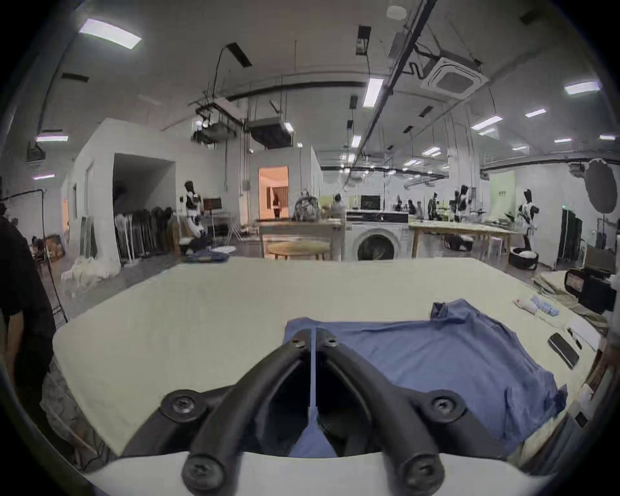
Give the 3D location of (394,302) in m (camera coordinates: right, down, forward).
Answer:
(0.299, 0.192, 0.594)

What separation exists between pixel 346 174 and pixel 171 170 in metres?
6.91

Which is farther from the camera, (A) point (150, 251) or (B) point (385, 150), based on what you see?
(B) point (385, 150)

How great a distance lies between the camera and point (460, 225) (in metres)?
1.67

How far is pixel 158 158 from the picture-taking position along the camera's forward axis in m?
3.15

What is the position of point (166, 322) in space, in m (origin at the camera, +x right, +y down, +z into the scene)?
(-0.444, 0.227, 0.424)

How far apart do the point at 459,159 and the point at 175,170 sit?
29.397ft

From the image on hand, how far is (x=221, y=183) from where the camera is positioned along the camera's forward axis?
5.76 metres

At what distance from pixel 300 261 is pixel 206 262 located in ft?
1.87

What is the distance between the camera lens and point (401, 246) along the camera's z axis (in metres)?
1.56

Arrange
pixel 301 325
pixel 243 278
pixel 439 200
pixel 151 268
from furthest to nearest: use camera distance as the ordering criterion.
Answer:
pixel 439 200, pixel 151 268, pixel 243 278, pixel 301 325

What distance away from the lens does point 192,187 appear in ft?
10.56

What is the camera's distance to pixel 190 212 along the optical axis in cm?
325.6

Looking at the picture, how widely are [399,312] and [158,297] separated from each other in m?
0.88

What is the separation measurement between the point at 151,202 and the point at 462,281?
6538 millimetres

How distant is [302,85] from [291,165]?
3.26 m

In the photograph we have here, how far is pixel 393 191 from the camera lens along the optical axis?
7.52 m

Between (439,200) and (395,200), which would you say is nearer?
(439,200)

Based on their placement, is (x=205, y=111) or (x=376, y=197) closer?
(x=205, y=111)

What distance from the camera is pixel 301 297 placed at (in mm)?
653

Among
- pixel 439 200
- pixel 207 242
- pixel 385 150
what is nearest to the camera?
pixel 207 242

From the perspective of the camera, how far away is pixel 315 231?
5.703 ft

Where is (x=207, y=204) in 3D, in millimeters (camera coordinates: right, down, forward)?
(-3046, -1302, 4821)
